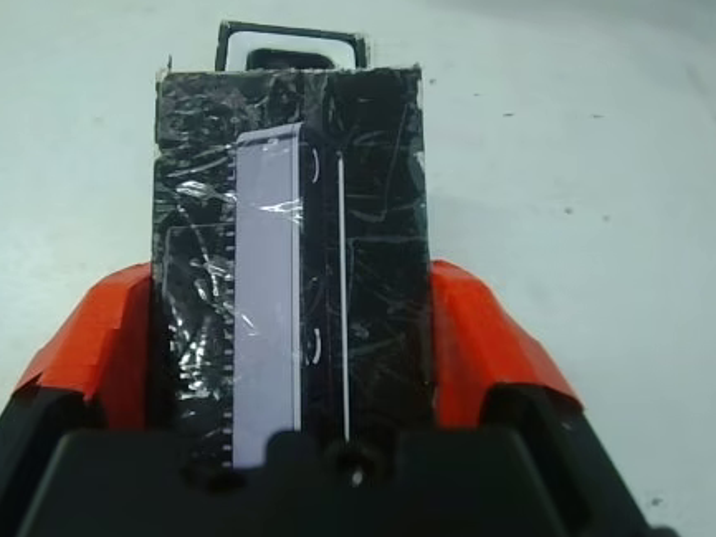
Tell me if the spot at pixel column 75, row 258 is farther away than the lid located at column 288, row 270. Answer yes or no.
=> Yes.
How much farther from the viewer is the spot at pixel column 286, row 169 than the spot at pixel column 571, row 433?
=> Close to 34mm.
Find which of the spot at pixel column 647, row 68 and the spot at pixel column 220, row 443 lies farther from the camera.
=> The spot at pixel column 647, row 68 is further away.
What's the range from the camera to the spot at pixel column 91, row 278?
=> Roughly 137mm from the viewpoint.
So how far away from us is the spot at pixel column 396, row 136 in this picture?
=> About 115mm from the camera.
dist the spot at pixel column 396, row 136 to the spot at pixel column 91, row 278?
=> Around 93mm.
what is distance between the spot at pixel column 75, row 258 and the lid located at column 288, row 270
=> Around 79mm.
